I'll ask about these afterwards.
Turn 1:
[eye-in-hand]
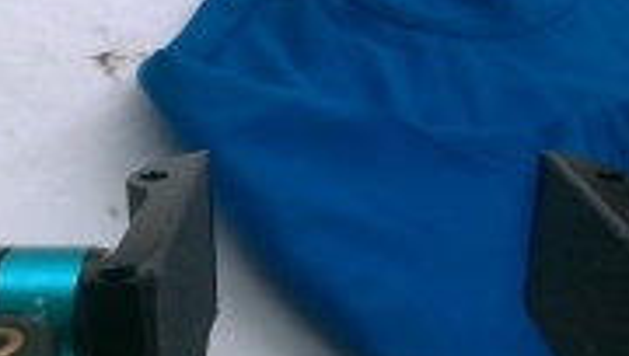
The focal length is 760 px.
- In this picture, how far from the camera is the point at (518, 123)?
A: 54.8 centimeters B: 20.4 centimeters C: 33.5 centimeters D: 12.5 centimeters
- B
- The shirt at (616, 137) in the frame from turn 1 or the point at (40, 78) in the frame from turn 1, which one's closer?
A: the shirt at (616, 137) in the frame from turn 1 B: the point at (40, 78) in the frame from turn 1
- B
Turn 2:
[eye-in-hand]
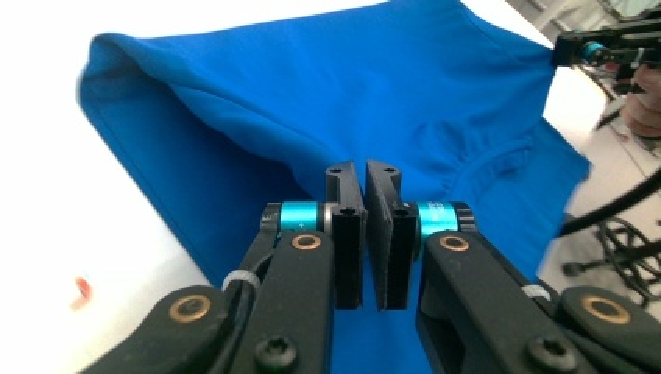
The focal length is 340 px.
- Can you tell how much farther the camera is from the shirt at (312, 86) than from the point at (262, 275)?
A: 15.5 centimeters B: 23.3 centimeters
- A
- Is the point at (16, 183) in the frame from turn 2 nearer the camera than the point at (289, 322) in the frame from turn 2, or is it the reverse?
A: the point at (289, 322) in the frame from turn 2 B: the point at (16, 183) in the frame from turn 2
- A
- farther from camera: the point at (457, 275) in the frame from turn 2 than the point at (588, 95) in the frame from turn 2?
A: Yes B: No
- B
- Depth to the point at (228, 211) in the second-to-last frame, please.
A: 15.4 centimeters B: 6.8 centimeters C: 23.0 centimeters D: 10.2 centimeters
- A
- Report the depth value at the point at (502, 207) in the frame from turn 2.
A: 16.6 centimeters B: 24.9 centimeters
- B
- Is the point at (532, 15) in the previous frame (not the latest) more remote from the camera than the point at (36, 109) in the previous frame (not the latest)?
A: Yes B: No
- A
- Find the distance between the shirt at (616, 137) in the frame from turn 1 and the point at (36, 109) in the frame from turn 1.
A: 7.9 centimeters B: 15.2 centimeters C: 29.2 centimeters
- B
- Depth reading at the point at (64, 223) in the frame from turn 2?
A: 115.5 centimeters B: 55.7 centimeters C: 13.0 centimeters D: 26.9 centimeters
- C
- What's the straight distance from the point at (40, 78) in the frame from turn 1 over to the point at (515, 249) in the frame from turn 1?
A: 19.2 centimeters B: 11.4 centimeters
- B
